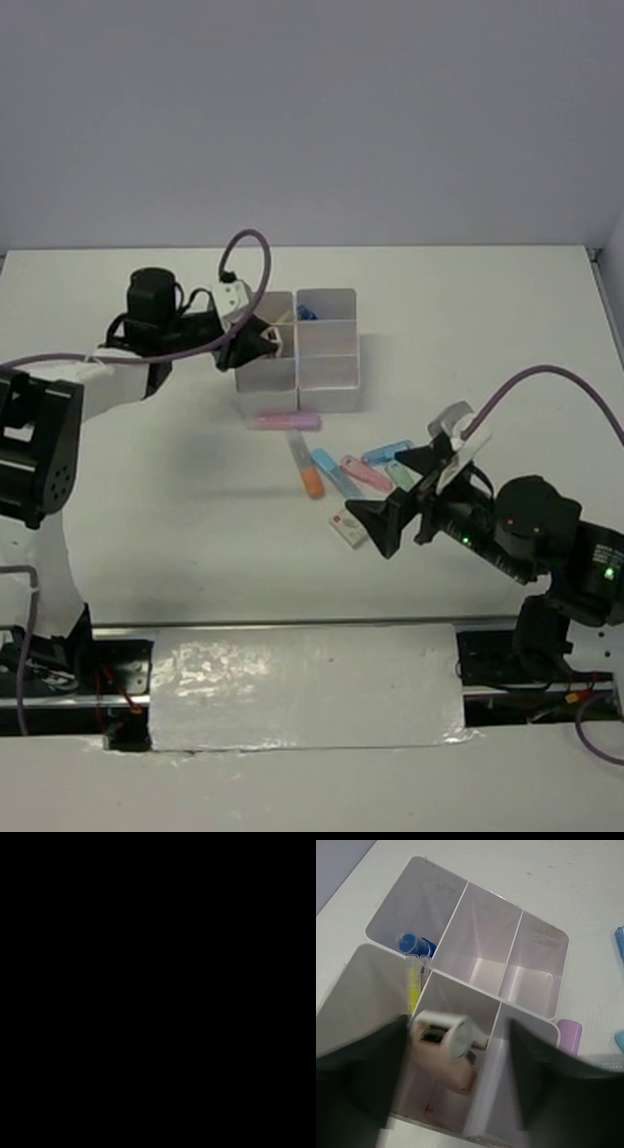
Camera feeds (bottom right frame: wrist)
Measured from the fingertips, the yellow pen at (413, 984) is 4.2 centimeters away.
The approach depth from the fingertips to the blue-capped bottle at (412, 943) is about 5.9 centimeters.
